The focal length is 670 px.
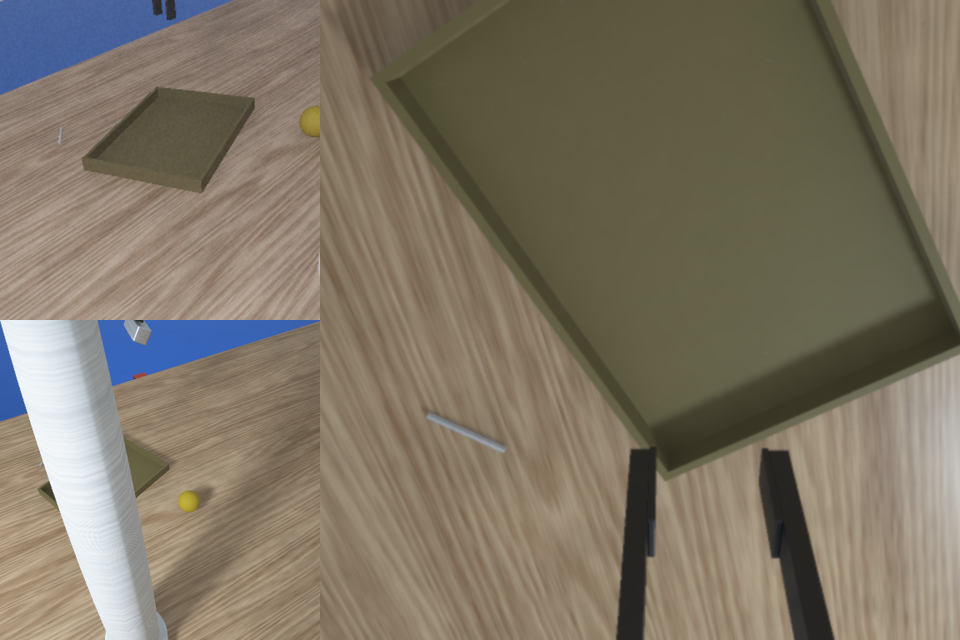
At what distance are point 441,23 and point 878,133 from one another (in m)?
0.180

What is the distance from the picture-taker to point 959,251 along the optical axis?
0.303 meters

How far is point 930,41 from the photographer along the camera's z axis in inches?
10.41

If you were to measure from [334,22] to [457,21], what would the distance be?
0.059 metres

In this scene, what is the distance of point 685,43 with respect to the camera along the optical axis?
0.878ft

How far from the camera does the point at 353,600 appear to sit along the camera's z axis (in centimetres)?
43.3

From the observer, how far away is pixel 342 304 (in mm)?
335

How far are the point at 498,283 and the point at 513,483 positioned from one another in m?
0.124

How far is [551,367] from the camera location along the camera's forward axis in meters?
0.344

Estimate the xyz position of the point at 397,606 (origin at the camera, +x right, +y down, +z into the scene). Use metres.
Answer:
(-0.154, 0.183, 0.433)

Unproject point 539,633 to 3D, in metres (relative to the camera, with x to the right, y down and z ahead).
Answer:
(-0.065, 0.204, 0.438)

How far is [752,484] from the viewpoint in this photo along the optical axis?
37.2 cm

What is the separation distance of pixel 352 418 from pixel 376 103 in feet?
0.560

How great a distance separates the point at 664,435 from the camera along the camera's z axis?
35.6cm

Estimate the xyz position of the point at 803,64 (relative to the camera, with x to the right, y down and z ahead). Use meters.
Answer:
(0.066, -0.102, 0.268)

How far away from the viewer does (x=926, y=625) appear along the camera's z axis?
1.364 ft
